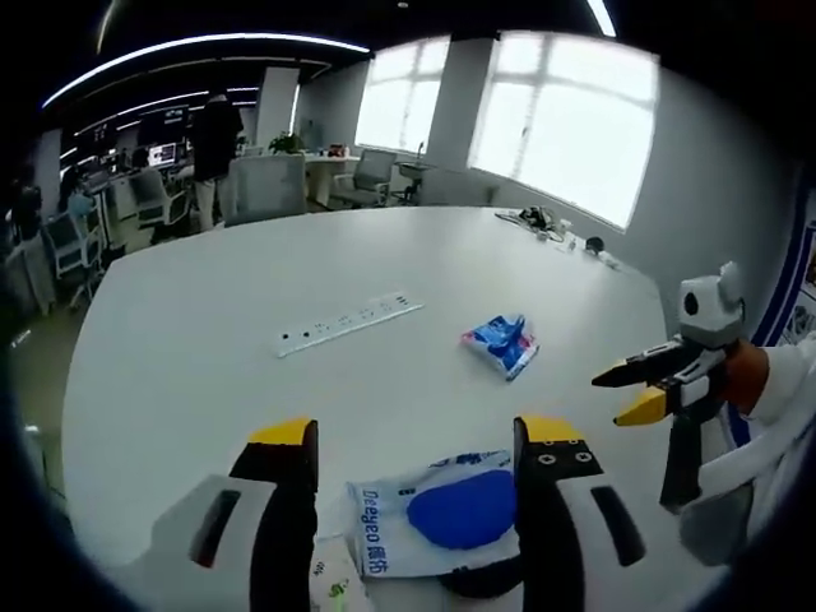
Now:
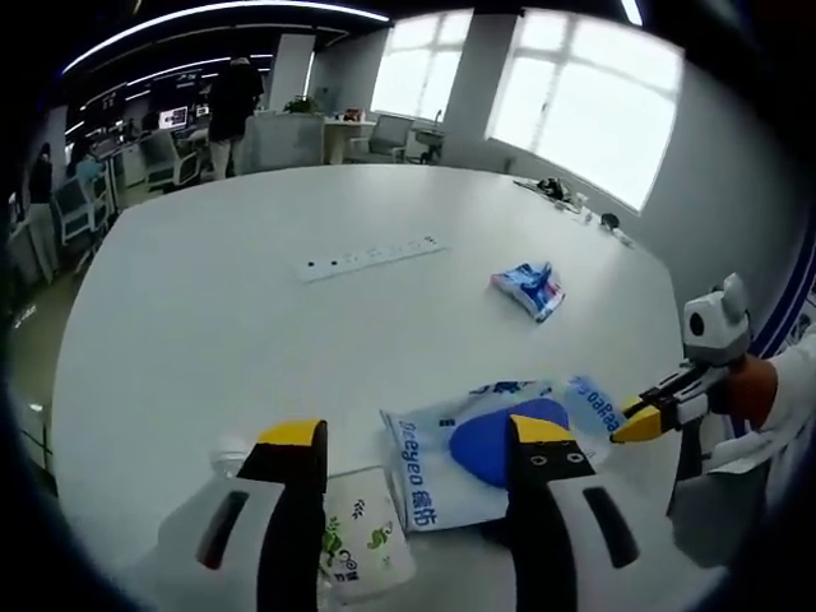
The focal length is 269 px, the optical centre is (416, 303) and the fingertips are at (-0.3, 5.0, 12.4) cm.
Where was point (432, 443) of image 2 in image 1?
[391, 508]
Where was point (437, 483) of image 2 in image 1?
[393, 542]
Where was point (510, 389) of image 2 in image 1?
[471, 460]
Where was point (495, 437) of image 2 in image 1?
[452, 505]
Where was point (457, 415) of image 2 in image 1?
[417, 484]
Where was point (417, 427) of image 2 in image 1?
[379, 495]
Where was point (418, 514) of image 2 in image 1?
[373, 564]
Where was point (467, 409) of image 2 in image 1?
[427, 480]
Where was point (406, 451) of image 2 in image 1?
[365, 516]
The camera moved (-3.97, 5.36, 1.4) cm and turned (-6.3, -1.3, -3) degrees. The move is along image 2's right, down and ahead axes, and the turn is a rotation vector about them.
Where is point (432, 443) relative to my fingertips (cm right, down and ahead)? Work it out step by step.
Match in image 1: (391, 508)
Lens distortion: too large to triangulate
Estimated depth ~ 19.9 cm
Right of the camera ~ 1.4 cm
Down from the camera ~ 11.4 cm
Offset = (right, down, depth) - fingertips = (1.4, 11.4, 19.9) - (-0.3, 5.0, 12.4) = (1.7, 6.4, 7.5) cm
Between the fingers? no
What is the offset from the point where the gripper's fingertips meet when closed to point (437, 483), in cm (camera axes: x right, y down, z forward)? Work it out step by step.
Match in image 1: (393, 542)
Lens distortion: too large to triangulate
Estimated depth ~ 16.7 cm
Right of the camera ~ 1.6 cm
Down from the camera ~ 13.4 cm
Offset = (right, down, depth) - fingertips = (1.6, 13.4, 16.7) - (-0.3, 5.0, 12.4) = (1.9, 8.4, 4.3) cm
Between the fingers? no
